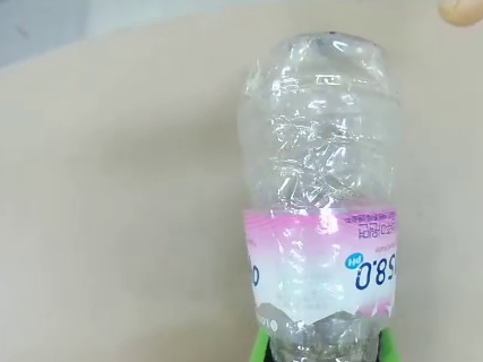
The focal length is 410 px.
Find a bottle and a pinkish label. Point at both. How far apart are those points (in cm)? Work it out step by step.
Bottle: at (319, 122), depth ≈ 11.0 cm
Pinkish label: at (324, 264), depth ≈ 11.2 cm
Offset in the image plane ≈ 3.9 cm
Depth offset = 11.2 − 11.0 = 0.2 cm
Total distance = √(offset in the image plane² + depth offset²) = √(3.9² + 0.2²) = 3.9 cm
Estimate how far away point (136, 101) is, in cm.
15.5
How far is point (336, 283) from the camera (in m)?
0.114
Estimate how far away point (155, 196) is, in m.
0.160
